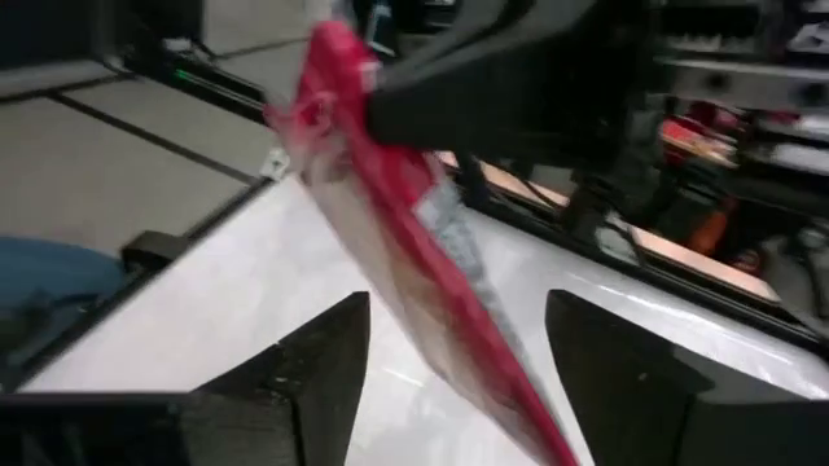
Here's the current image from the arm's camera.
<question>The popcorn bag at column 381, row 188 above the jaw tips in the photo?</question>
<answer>Yes.</answer>
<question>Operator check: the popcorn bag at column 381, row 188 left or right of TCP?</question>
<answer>Left.</answer>
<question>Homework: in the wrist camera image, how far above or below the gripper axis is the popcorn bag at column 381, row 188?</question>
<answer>Up by 2.9 cm.</answer>
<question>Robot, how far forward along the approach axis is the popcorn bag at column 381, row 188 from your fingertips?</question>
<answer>Approximately 1.0 cm.</answer>
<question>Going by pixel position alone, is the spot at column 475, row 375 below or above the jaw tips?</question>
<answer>Below.</answer>
